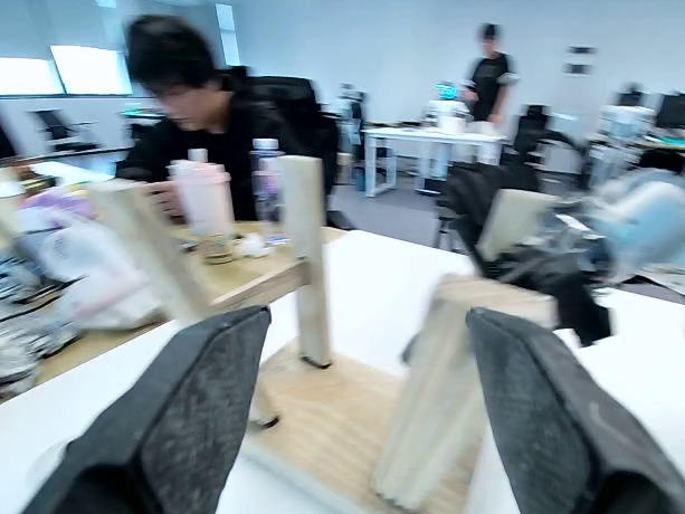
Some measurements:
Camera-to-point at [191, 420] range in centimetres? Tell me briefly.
The point at [191, 420] is at a depth of 6.0 centimeters.
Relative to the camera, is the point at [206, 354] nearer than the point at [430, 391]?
Yes
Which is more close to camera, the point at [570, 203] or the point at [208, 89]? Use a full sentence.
Comparing how far the point at [570, 203] and the point at [208, 89] are from the camera, the nearer is the point at [570, 203].
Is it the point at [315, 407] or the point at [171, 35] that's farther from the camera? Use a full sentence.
Checking the point at [315, 407] against the point at [171, 35], the farther from the camera turns out to be the point at [171, 35].
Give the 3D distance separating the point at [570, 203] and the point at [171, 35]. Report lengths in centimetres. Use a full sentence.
The point at [171, 35] lies at a distance from the point at [570, 203] of about 90.0 centimeters.
